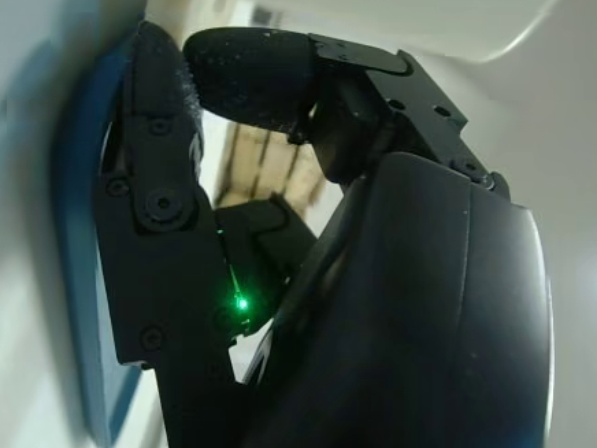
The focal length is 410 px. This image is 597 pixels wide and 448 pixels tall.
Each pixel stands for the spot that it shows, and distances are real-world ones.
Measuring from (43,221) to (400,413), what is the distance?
4.10 inches

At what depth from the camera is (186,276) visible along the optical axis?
0.242ft

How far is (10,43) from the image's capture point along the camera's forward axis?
77mm

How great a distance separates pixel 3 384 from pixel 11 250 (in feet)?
0.140

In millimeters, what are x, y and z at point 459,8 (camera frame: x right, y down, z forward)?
(77, -104, 213)

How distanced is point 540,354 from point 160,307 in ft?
0.198

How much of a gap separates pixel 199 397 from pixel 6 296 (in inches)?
2.65

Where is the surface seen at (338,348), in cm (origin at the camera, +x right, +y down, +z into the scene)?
(0.5, 1.7, 5.5)

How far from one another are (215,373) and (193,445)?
0.039 feet

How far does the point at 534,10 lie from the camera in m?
0.209

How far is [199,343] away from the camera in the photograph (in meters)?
0.070

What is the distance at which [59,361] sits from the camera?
0.487 ft

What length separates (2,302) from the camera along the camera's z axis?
96 mm

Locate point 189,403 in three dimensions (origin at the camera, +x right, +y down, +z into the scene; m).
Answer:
(-0.018, 0.031, 0.067)

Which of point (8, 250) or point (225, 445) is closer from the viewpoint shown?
point (225, 445)

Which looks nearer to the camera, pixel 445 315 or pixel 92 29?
pixel 445 315

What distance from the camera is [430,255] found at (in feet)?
0.207

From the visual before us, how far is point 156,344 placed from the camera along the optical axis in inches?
2.72

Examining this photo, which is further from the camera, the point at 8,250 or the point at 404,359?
the point at 8,250

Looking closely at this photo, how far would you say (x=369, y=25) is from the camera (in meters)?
0.224

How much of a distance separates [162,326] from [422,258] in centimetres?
4.5
